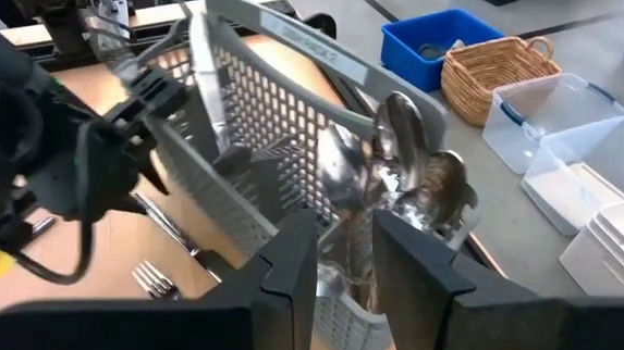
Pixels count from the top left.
Of the spot at (x=447, y=250) and the spot at (x=39, y=51), the one nearer the lens is the spot at (x=447, y=250).
Going straight from the spot at (x=39, y=51) to the spot at (x=423, y=62) covers 62.5 inches.
The camera is separated from the spot at (x=539, y=236) by 51.8 inches.
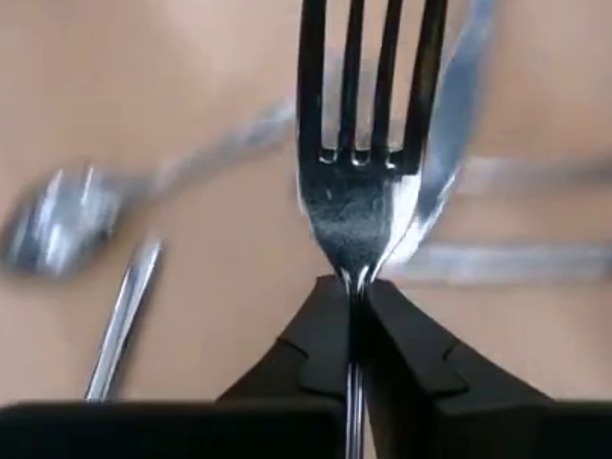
Going straight from the spot at (x=508, y=285) to the spot at (x=512, y=264) covers 0.4 inches.
The camera is separated from the spot at (x=246, y=182) by 8.6 inches.
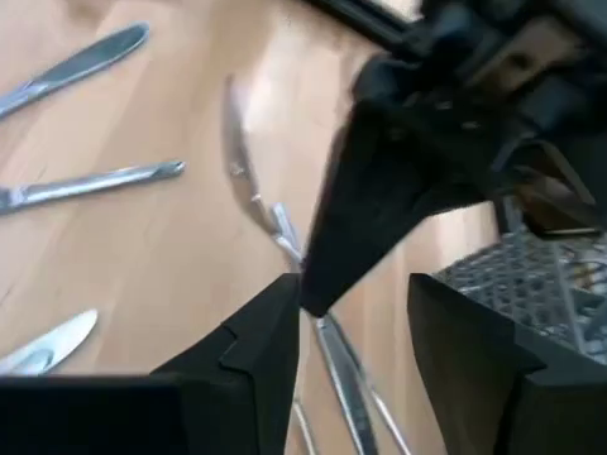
Going straight from the spot at (x=421, y=209) to the spot at (x=337, y=113) covers 12.9 inches.
The camera is separated from the spot at (x=421, y=209) by 5.8 inches.
